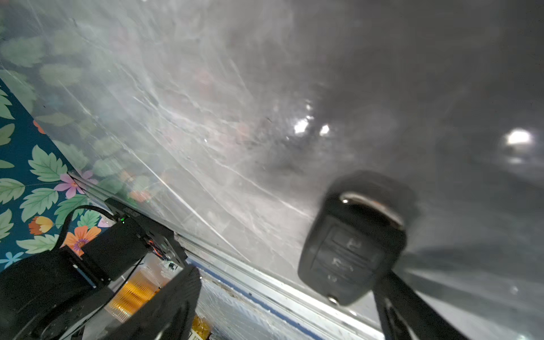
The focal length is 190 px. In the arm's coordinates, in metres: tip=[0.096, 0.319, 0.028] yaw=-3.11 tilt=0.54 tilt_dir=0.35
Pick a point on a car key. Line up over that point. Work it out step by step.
Car key: pixel (356, 241)
Spot straight below the gripper: (301, 235)
Error right in the image ≈ 0.027 m
Error up in the image ≈ 0.029 m (measured in the arm's xy plane; from this camera angle, the point appears below the landing spot)
Image right, in the arm's axes = (cos(yaw), sin(yaw)) = (cos(-3.11), sin(-3.11)) = (-1.000, -0.032)
Image up, in the arm's axes = (-sin(yaw), cos(yaw)) = (0.032, -1.000)
Move = error right * image right + error up * image up = 0.027 * (-1.000, -0.032) + 0.029 * (0.032, -1.000) = (-0.026, -0.030) m
New position = tip + move = (0.096, 0.319) + (-0.026, -0.030) = (0.070, 0.289) m
Distance to move = sqrt((-0.026)^2 + (-0.030)^2) = 0.040 m
Lined up to begin with (within 0.02 m)? 0.040 >= 0.02, so no
